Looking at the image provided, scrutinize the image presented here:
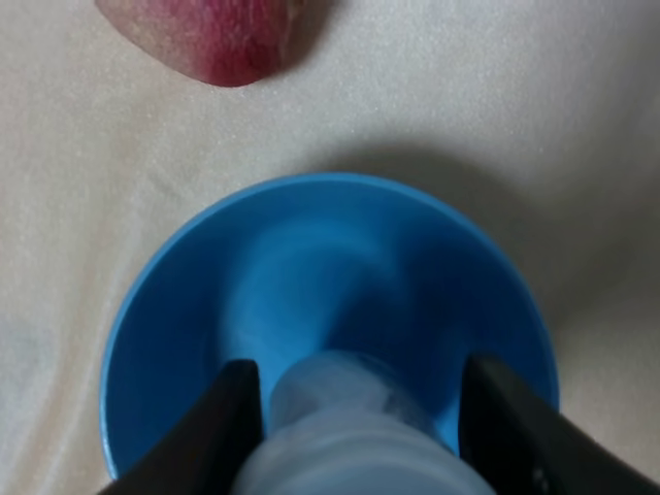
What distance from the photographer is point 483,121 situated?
8.03 inches

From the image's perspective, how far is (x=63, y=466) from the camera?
8.10 inches

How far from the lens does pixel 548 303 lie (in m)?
0.205

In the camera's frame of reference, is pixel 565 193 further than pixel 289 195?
Yes

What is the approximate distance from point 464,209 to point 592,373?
0.221 feet

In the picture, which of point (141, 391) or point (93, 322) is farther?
point (93, 322)

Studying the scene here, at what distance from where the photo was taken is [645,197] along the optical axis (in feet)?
0.668

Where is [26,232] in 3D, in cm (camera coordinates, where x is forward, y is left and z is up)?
(20.5, 10.1, 0.6)

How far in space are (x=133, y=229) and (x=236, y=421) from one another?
0.399 ft

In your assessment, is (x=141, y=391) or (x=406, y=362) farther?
(x=406, y=362)

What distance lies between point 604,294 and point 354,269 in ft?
0.268

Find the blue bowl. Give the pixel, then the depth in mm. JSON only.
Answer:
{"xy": [165, 309], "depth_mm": 168}

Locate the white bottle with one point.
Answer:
(342, 415)

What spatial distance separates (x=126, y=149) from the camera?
205 mm

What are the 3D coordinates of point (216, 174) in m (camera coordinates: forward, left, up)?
(0.205, 0.039, 0.025)

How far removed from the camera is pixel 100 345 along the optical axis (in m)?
0.206

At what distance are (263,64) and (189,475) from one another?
12.2 cm

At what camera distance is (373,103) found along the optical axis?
0.204 m

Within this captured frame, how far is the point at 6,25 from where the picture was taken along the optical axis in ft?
0.673
